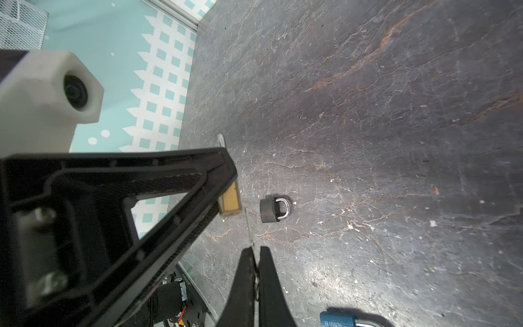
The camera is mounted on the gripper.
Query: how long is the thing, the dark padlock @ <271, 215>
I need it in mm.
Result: 43 millimeters.
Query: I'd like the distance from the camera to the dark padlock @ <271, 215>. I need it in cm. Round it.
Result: 25 centimeters.
